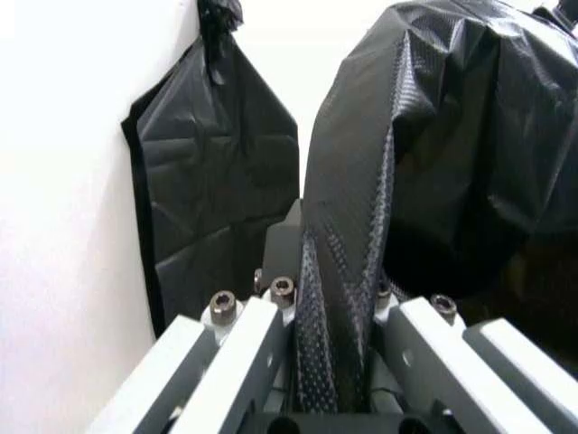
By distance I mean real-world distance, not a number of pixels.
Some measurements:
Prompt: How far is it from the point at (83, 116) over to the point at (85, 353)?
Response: approx 22.6 cm

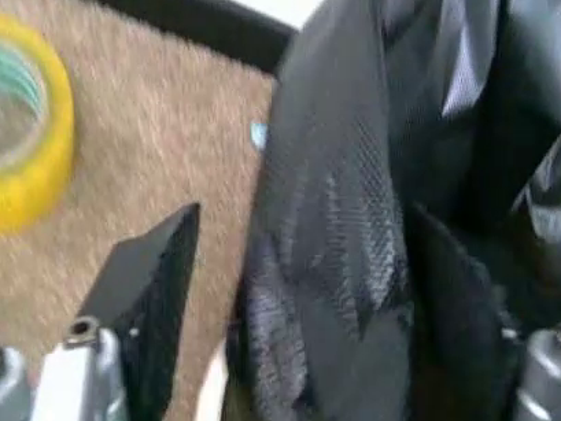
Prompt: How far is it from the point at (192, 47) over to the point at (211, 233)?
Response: approx 14.5 cm

